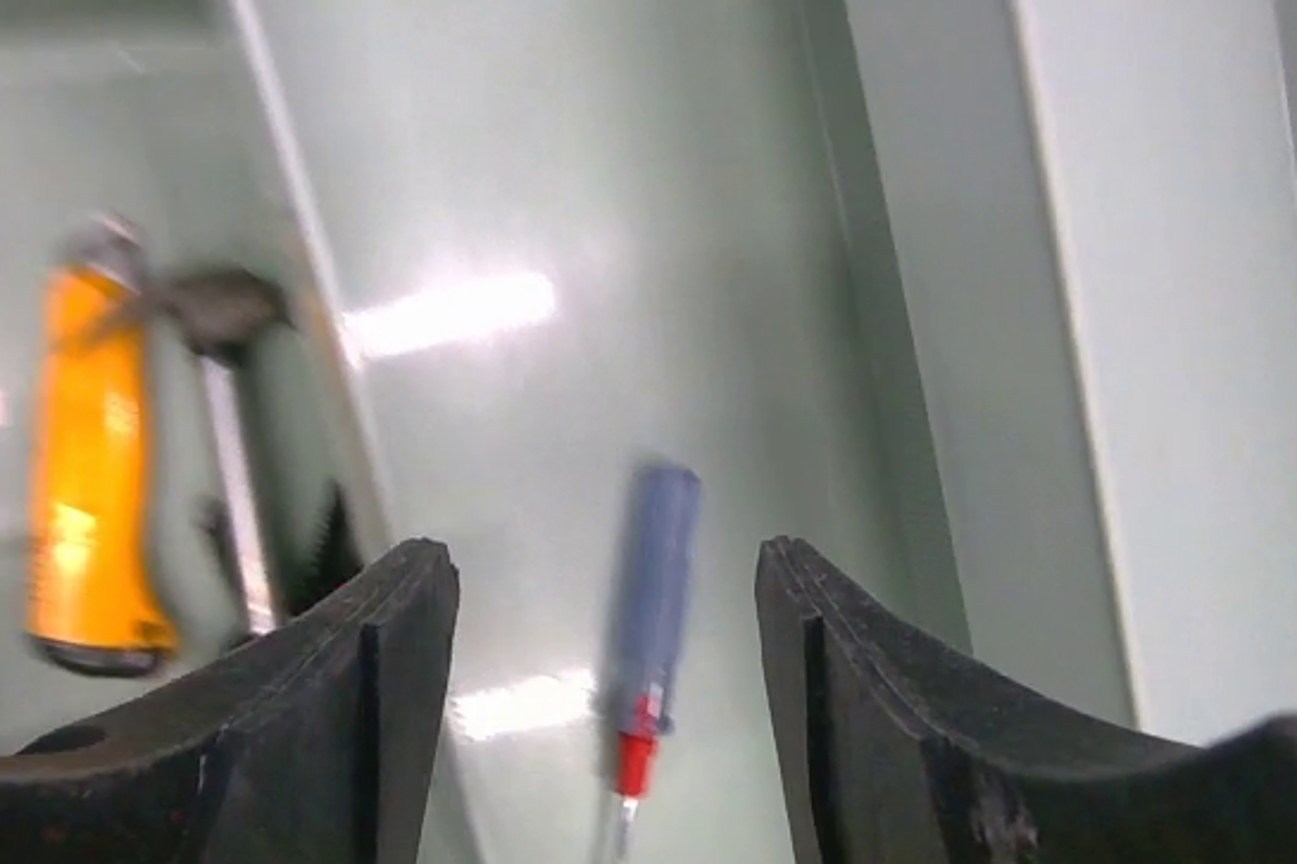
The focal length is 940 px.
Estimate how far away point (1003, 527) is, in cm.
20.7
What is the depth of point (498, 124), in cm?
23.0
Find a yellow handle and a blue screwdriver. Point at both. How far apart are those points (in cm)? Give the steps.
Yellow handle: at (96, 620), depth ≈ 28.4 cm
Blue screwdriver: at (655, 586), depth ≈ 24.7 cm
Difference in the image plane ≈ 17.2 cm
Depth difference = 28.4 − 24.7 = 3.7 cm
Distance = √(difference in the image plane² + depth difference²) = √(17.2² + 3.7²) = 17.6 cm
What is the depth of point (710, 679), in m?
0.259
